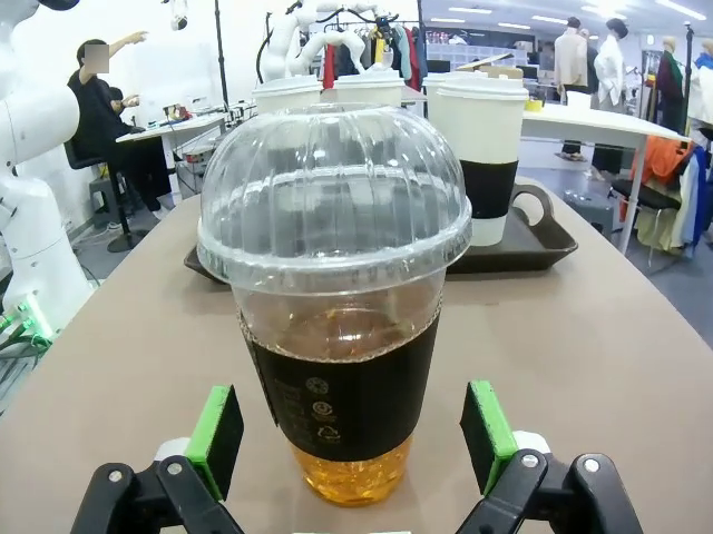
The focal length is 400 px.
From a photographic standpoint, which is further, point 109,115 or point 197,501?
point 109,115

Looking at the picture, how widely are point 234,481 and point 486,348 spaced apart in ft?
0.638

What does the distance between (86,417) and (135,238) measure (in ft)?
9.404

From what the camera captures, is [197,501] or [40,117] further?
[40,117]

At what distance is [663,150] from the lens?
1.975 metres

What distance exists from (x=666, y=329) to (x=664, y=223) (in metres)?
2.536

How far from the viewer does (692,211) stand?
1.918 metres

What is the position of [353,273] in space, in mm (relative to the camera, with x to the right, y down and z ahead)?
(-1, -1, 98)

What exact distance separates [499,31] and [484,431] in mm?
5736

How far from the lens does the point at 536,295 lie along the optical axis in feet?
1.111

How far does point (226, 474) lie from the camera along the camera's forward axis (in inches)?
4.21

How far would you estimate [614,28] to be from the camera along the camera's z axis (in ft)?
9.268

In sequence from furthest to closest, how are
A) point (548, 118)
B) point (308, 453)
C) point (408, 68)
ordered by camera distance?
point (408, 68), point (548, 118), point (308, 453)

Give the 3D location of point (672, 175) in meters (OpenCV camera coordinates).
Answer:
(2.000, -0.647, 1.954)

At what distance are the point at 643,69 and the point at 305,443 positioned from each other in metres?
5.635

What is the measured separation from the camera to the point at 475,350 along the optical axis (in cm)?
28.4

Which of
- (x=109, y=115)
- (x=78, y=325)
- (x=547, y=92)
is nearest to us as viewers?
(x=78, y=325)

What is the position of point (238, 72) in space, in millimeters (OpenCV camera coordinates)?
(-729, -1255, 2195)

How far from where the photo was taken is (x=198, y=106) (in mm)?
2065

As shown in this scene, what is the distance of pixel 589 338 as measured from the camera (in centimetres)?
28.1

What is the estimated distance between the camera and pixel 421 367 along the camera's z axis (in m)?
0.141

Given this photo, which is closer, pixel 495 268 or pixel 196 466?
pixel 196 466

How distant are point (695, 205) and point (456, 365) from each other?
8.793 ft
